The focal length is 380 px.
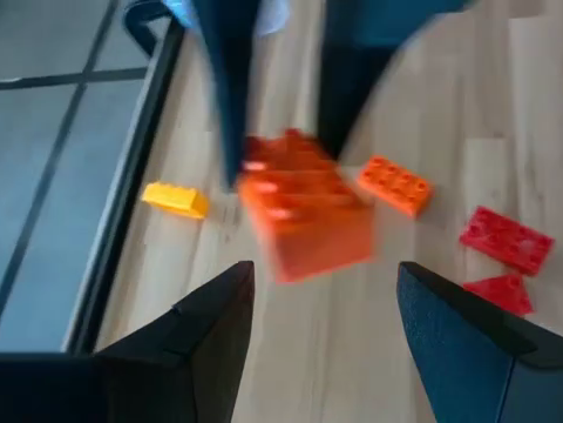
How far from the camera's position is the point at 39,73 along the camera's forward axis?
85.63 inches

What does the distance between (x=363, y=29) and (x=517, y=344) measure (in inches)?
4.03

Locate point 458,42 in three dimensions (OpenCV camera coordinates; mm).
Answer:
(191, -182, 402)

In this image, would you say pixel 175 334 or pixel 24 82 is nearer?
pixel 175 334

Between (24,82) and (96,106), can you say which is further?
(24,82)

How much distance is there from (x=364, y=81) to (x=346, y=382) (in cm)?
27.2

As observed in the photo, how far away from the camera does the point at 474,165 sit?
0.350 meters

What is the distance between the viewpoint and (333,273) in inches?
14.06

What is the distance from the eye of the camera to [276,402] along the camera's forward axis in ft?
1.094

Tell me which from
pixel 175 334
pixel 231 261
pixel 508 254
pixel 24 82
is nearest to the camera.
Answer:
pixel 175 334

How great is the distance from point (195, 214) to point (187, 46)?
0.867 ft

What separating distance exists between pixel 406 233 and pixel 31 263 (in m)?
1.809

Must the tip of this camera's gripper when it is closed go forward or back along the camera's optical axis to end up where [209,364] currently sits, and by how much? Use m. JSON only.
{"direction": "back", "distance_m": 0.043}

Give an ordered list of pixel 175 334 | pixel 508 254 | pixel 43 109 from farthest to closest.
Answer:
pixel 43 109 > pixel 508 254 > pixel 175 334

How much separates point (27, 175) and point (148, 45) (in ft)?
5.541

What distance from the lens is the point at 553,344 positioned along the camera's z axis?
0.061m

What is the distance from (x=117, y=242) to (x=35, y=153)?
6.068 ft

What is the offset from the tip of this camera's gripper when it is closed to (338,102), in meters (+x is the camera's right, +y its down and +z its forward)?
(0.004, -0.056, 0.018)

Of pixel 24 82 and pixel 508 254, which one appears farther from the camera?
pixel 24 82

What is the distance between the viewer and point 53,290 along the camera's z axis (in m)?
1.592

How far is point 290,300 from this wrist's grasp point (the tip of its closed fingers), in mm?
261

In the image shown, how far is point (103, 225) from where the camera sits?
1.470 feet

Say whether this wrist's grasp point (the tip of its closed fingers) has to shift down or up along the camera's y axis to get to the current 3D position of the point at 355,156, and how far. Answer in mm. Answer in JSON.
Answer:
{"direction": "up", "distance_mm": 77}

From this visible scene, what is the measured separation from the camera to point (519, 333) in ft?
0.213

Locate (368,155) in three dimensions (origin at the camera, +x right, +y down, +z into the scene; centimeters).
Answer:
(9.0, -5.7, 38.8)

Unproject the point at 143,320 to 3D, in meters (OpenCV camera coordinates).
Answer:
(-0.145, 0.114, 0.404)

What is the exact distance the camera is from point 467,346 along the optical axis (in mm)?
72
